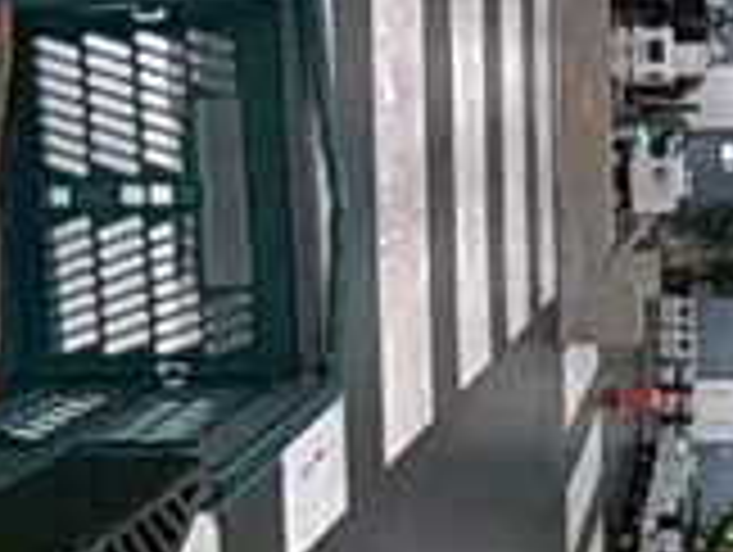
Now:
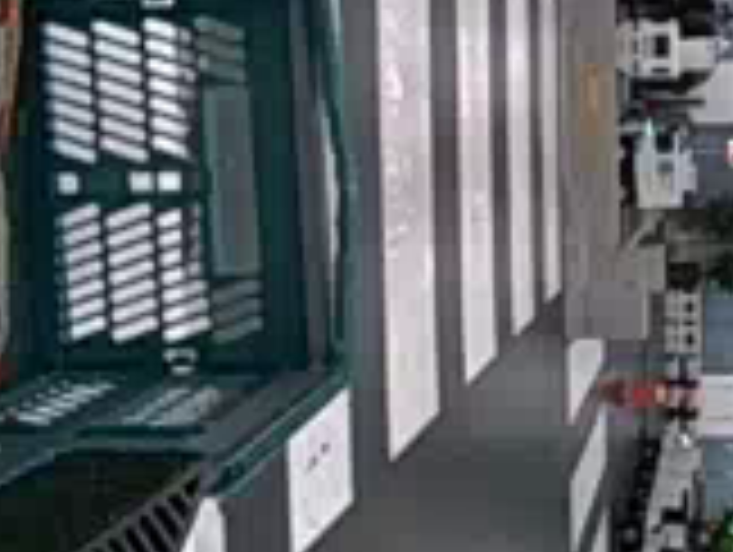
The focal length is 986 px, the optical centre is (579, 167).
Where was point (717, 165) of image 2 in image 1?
[711, 170]
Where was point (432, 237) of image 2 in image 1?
[426, 245]
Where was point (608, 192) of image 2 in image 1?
[602, 198]
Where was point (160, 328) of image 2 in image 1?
[152, 341]
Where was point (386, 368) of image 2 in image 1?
[381, 377]
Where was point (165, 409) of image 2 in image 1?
[156, 423]
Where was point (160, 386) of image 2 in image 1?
[152, 400]
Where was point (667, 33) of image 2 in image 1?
[661, 38]
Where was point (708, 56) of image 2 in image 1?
[702, 61]
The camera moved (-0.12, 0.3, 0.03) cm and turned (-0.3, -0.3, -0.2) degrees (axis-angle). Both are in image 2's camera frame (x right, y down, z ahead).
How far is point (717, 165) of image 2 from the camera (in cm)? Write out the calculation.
Same point in image 1: (711, 170)
Lens distortion: small
Corrected for the turn = (711, 170) rotated by (0.3, 0.3, 0.2) degrees = (716, 165)
Parallax in x = 716 - 717 = -1 px, too small to triangulate
Depth ~ 1406.7 cm
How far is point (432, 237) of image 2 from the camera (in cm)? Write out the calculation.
Same point in image 1: (426, 245)
Lens distortion: small
Corrected for the turn = (426, 245) rotated by (0.3, 0.3, 0.2) degrees = (431, 239)
Parallax in y = 239 - 237 = 2 px, too small to triangulate
Depth ~ 368.2 cm
